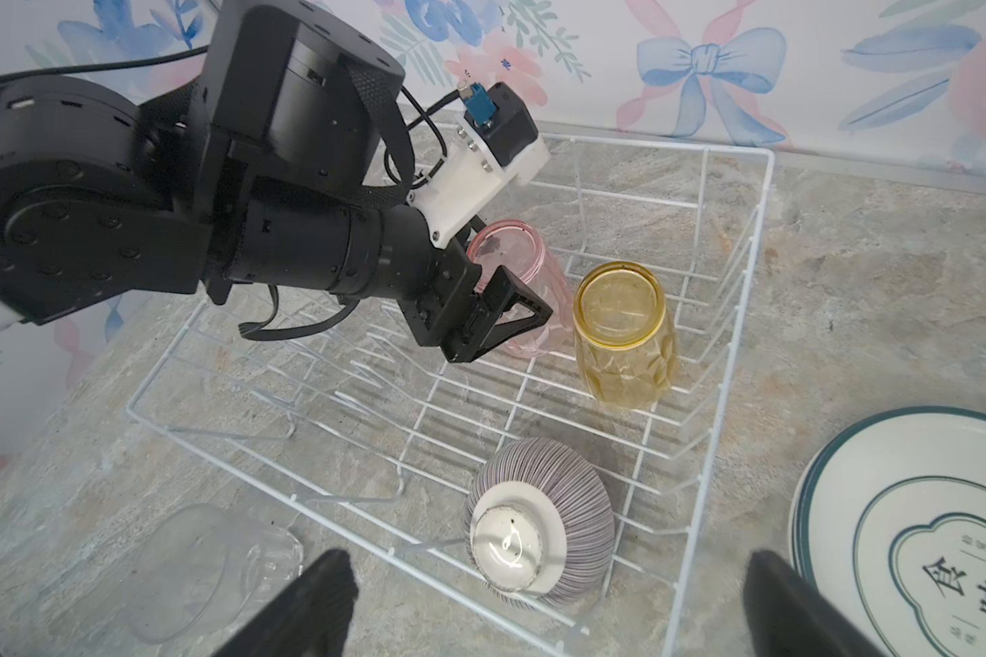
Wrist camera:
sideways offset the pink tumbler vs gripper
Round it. 3 centimetres to the left
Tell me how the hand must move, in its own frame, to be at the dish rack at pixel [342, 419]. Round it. 20 centimetres to the left, 20 centimetres down, 30 centimetres forward
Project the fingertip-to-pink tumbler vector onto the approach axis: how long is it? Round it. 28 centimetres
